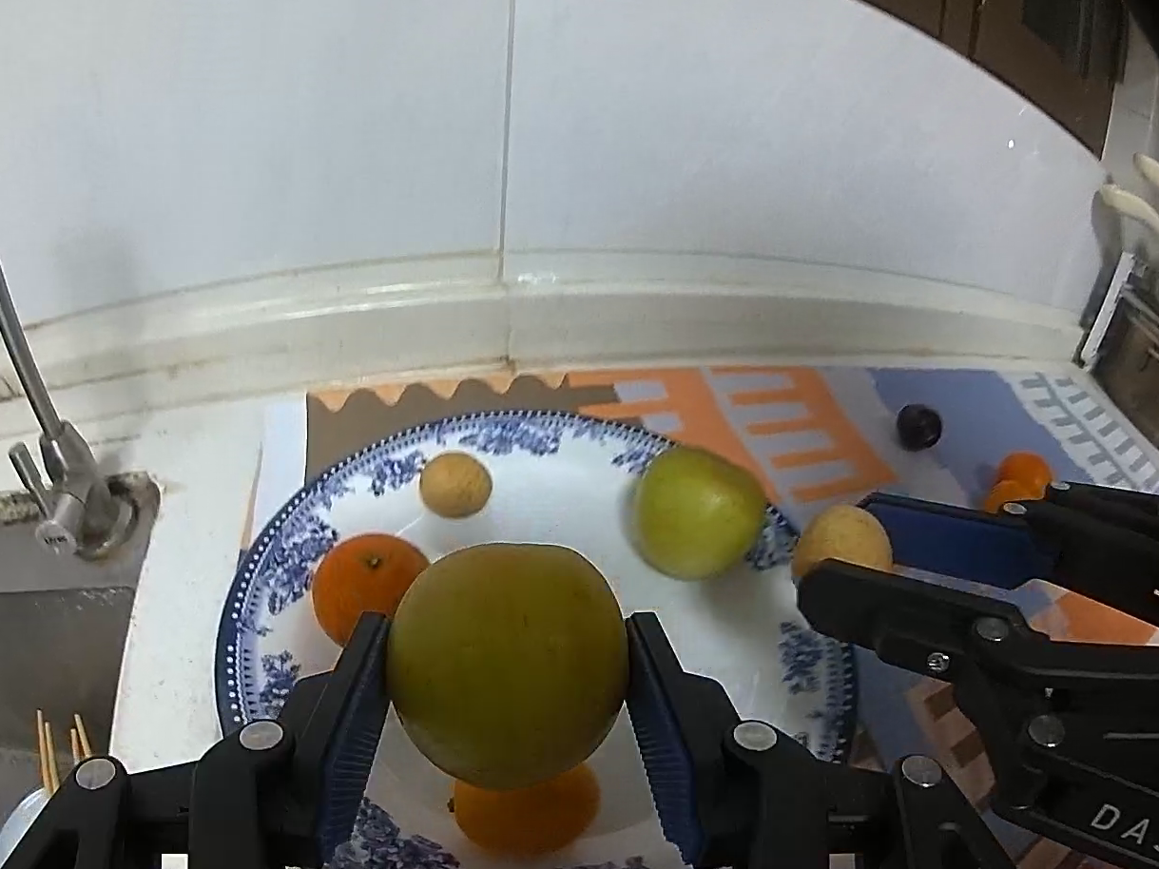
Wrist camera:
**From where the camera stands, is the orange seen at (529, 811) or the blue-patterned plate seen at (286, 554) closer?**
the orange

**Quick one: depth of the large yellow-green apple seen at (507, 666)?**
approximately 90 mm

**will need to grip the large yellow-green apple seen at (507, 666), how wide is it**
approximately 43 mm

